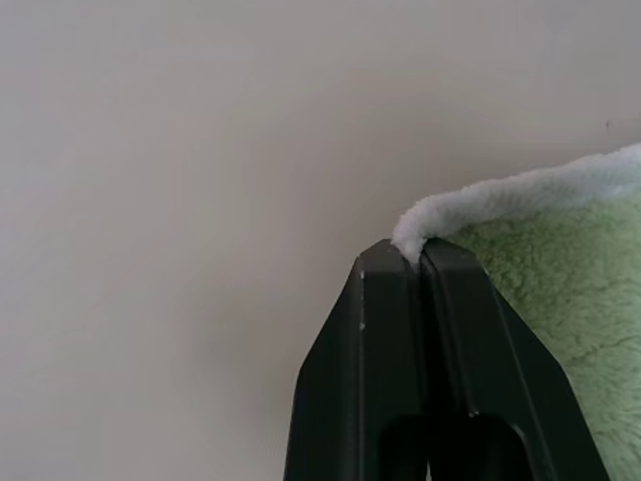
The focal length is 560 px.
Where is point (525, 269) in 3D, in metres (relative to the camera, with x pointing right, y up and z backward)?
(0.035, -0.005, -0.093)

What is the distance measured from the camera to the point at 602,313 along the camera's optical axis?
0.298ft

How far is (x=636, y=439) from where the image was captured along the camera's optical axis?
0.281 feet

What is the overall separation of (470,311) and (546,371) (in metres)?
0.011

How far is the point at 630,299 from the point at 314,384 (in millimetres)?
59

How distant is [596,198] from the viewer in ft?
0.312

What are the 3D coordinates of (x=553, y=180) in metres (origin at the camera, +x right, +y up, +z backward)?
(0.040, 0.010, -0.093)

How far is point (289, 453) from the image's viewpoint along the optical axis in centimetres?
6.1

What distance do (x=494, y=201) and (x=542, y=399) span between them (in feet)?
0.132

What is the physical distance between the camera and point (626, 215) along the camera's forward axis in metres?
0.095

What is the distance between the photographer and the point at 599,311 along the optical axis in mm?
91

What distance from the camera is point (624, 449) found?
0.085 m

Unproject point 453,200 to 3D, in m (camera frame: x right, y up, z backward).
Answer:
(0.022, 0.007, -0.091)

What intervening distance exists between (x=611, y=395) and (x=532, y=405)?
3.8 centimetres

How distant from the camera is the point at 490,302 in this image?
70 mm

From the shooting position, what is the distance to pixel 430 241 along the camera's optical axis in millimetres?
88
